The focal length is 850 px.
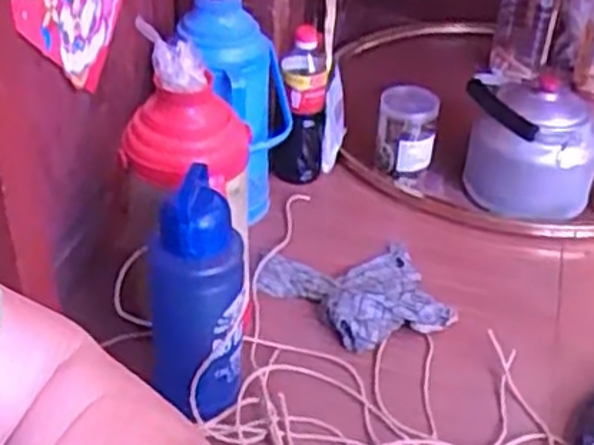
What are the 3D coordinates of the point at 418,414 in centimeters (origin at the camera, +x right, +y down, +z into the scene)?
(15.3, 24.2, 106.7)

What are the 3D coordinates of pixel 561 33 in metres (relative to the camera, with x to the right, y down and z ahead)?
(0.543, -0.387, 1.731)

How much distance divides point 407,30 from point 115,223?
0.907 m

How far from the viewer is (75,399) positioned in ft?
1.153

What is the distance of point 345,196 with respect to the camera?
4.568 feet

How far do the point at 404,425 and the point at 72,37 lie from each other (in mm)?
606

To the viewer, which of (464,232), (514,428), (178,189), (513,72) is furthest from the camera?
(513,72)

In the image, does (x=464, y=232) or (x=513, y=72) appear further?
(x=513, y=72)

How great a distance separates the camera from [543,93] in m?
1.290

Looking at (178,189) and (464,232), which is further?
(464,232)

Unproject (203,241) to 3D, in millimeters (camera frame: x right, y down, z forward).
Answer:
(-95, 19, 869)

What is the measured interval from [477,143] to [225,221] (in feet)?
2.009

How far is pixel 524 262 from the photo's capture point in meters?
1.250

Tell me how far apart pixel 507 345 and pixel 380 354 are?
169 millimetres

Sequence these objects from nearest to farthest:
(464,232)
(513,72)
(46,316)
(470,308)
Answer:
(46,316)
(470,308)
(464,232)
(513,72)

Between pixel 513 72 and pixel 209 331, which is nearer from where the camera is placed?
pixel 209 331

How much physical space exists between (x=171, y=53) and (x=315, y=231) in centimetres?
46.9

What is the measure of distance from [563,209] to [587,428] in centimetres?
44.4

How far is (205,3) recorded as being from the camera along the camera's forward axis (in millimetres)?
1113

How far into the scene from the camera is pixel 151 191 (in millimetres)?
1075

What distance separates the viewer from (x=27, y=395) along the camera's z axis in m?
0.352

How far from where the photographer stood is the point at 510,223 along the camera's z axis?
128.9 cm

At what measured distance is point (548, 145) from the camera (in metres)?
1.263
